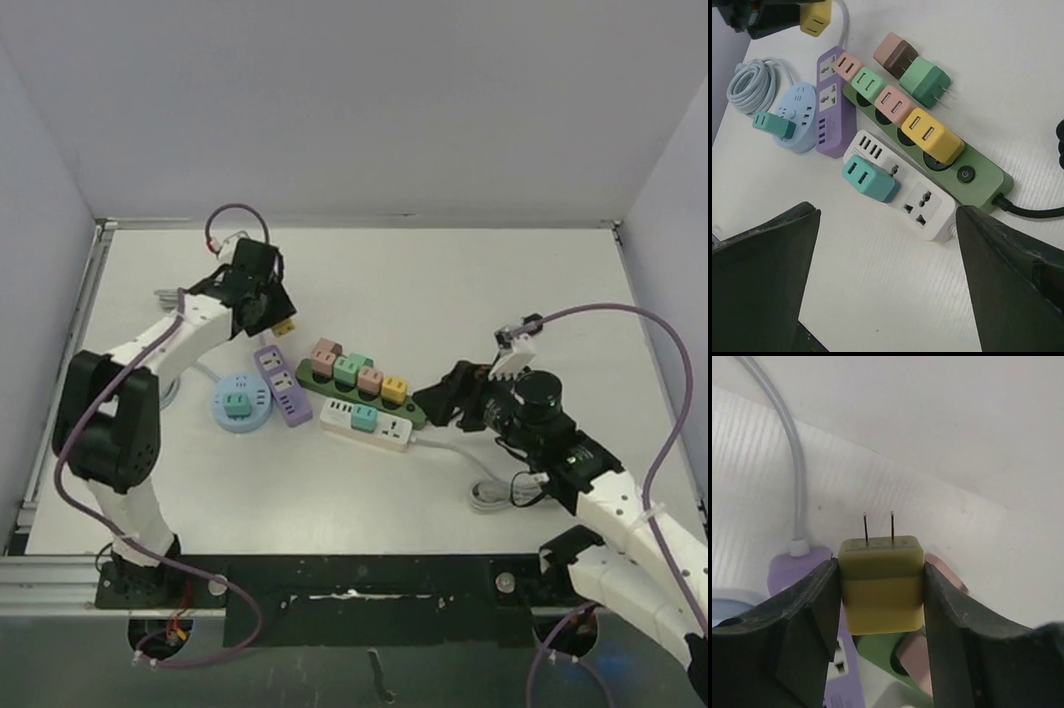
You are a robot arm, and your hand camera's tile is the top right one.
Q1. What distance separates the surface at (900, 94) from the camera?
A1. Depth: 26.2 centimetres.

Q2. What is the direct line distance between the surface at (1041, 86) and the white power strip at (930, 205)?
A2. About 15.2 centimetres apart.

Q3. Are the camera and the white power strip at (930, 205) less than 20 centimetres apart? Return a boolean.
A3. False

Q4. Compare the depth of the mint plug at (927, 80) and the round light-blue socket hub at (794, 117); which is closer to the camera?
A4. The mint plug is in front.

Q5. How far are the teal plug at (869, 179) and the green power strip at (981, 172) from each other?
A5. Around 10.0 centimetres, point to point.

